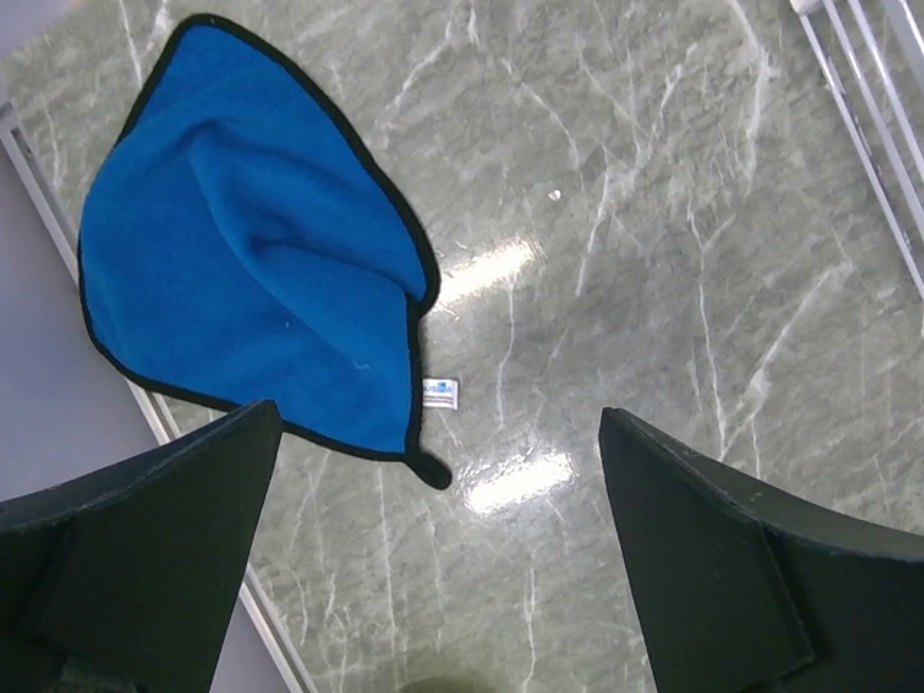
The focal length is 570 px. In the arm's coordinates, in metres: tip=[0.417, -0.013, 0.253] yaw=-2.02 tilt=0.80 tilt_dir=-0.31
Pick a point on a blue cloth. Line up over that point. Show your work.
Blue cloth: pixel (257, 266)
Spot straight below the gripper: (502, 344)
Offset right in the image ≈ -0.151 m
Offset up in the image ≈ 0.050 m
Image right, in the arm's axes = (cos(yaw), sin(yaw)) = (cos(-2.02), sin(-2.02)) = (-0.434, -0.901)
Image up, in the arm's axes = (-sin(yaw), cos(yaw)) = (0.901, -0.434)
Move = offset right · image right + offset up · image up = -0.151 · (-0.434, -0.901) + 0.050 · (0.901, -0.434) = (0.111, 0.114) m
Goal = tip + move = (0.417, -0.013) + (0.111, 0.114) = (0.528, 0.101) m
Length of the move = √(0.111² + 0.114²) = 0.159 m
Lined up already (within 0.02 m)? 0.159 ≥ 0.02, so no
